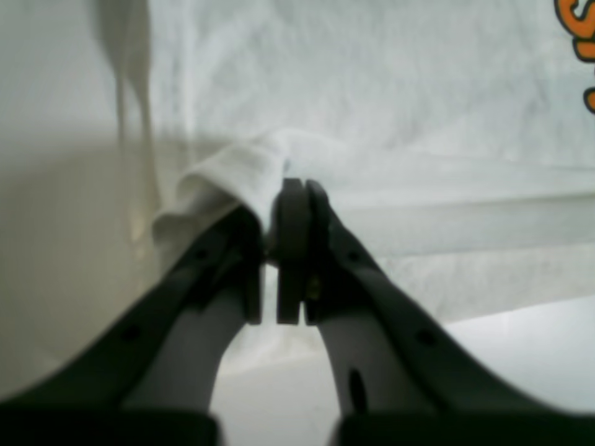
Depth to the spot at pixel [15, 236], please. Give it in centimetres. 12.3
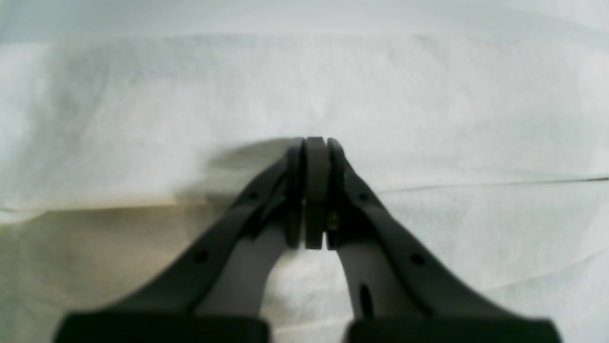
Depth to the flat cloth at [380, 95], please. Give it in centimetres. 13.5
